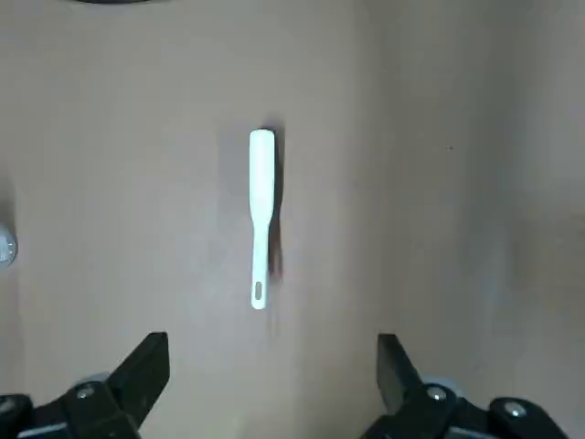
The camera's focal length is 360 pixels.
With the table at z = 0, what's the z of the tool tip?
roughly 45.7 cm
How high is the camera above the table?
roughly 60.5 cm
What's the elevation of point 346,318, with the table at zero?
roughly 0.0 cm
